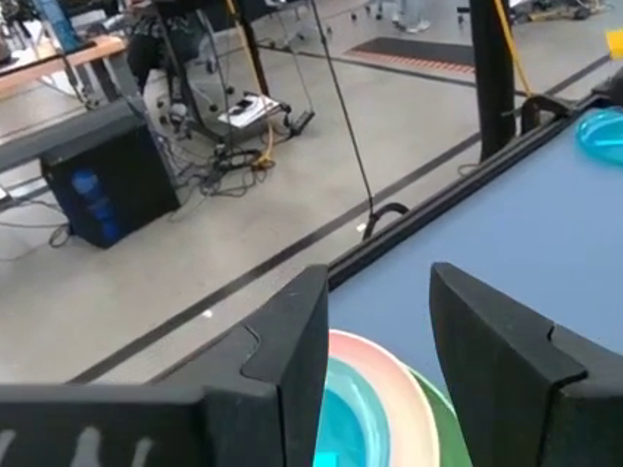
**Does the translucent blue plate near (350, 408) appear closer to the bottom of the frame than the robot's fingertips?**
yes

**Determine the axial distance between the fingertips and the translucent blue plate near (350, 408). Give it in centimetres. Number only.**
15.6

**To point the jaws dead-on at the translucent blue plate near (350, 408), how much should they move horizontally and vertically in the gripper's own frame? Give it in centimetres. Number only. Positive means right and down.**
0.2, 18.0

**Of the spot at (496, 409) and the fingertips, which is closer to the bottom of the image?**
the spot at (496, 409)

